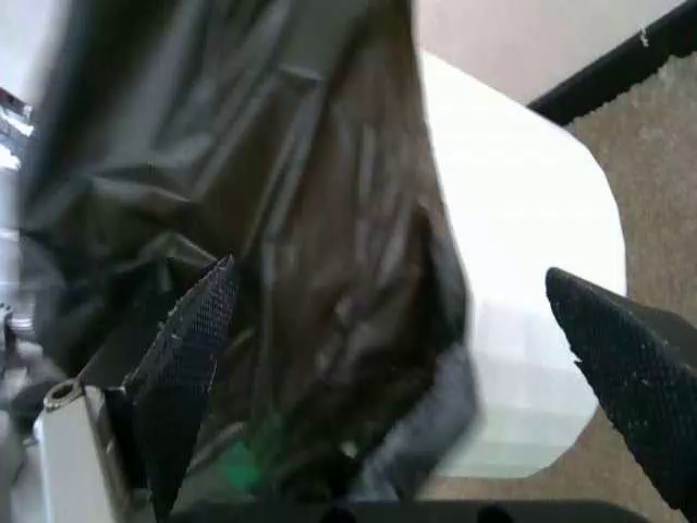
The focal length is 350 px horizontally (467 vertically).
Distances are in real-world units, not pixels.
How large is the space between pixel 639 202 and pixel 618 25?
0.156m

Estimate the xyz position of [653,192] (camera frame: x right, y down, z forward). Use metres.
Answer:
(0.345, -0.058, 0.384)

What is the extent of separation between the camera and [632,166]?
40.9 centimetres

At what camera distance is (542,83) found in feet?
1.524

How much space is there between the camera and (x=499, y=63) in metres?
0.457

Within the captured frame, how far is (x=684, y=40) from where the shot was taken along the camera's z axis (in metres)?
0.395

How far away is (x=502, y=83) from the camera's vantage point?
0.475 meters

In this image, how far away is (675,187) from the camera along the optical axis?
0.370 meters

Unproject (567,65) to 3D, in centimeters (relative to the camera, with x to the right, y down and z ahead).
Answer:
(28.8, -18.8, 44.5)

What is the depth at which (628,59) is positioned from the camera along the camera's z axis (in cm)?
41.9

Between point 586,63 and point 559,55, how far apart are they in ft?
0.119

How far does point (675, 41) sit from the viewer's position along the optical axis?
1.303 ft

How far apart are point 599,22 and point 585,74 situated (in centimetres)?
5.0

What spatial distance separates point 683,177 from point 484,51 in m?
0.240

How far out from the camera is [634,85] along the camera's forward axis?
434 mm

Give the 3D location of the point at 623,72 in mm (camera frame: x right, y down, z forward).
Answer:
(347, -176, 429)

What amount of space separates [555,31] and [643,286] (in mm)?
241

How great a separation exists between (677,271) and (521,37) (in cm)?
25.8
